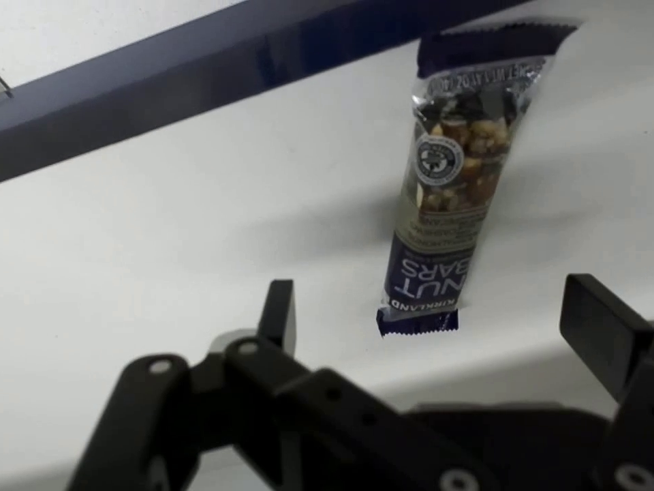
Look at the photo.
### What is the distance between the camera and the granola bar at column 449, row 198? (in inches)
7.1in

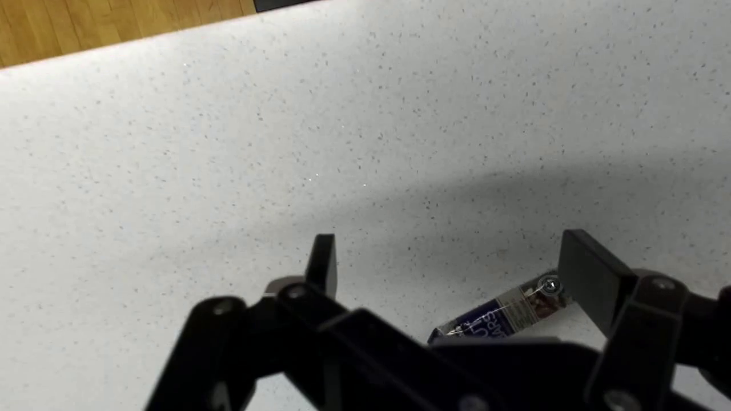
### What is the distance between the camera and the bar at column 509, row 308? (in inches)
14.2in

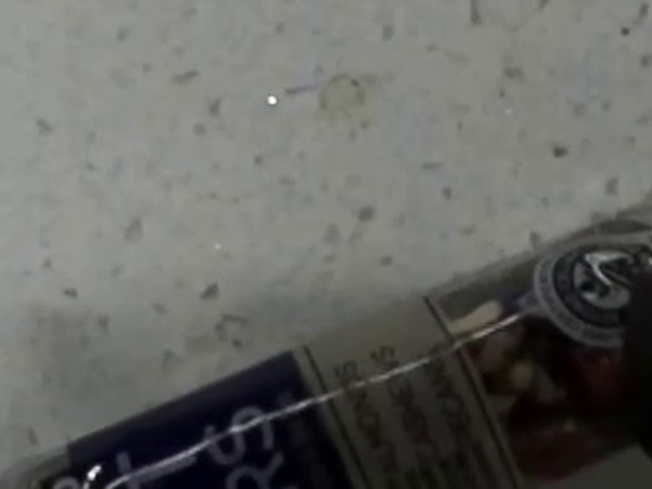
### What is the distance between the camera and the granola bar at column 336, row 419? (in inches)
7.5in

